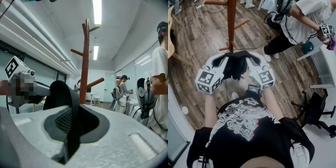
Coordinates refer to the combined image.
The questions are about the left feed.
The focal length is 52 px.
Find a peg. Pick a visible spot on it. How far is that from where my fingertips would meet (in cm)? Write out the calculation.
Where the fingertips would meet: at (73, 103), depth ≈ 10.7 cm
Peg: at (96, 82), depth ≈ 22.5 cm
Ahead = object depth - fingertip depth = 22.5 - 10.7 = 11.8 cm
Right of the fingertips ≈ 9.5 cm
Down from the fingertips ≈ -3.7 cm
Straight-line distance = √(ahead² + right² + down²) = √(11.8² + 9.5² + (-3.7)²) = 15.6 cm
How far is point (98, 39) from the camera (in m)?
2.180
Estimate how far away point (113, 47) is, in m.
2.440
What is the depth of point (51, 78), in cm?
233.5
